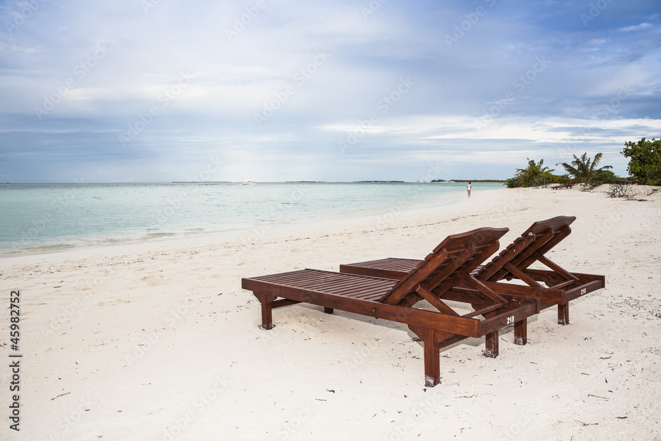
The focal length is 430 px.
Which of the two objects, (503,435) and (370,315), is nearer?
(503,435)

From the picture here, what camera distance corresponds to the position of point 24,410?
9.87 feet

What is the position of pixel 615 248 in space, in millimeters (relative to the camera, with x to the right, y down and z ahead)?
(5552, 542, 8344)

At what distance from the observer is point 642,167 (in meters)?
35.5

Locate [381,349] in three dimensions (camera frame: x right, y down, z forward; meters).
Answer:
(0.47, 1.20, 3.98)

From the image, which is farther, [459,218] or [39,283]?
[459,218]

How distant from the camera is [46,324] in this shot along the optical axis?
4848 mm

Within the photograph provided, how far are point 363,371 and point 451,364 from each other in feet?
2.45

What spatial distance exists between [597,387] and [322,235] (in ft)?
34.3

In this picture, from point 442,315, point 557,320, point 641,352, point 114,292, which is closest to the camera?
point 442,315

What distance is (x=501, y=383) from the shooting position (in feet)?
10.5

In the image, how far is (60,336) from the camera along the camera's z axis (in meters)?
4.43

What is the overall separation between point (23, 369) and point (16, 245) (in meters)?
12.3

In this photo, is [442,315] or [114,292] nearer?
[442,315]

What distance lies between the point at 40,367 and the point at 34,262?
296 inches

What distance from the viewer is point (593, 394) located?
2969mm

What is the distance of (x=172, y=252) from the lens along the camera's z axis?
1047 centimetres

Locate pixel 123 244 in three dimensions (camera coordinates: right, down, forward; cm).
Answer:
(-634, 75, 1308)

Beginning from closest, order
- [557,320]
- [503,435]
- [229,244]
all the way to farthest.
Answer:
[503,435] → [557,320] → [229,244]

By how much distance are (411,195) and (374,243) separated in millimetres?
42564

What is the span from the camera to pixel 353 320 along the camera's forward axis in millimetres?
4781

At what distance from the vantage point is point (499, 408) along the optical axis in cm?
283

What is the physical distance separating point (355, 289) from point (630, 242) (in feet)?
24.7
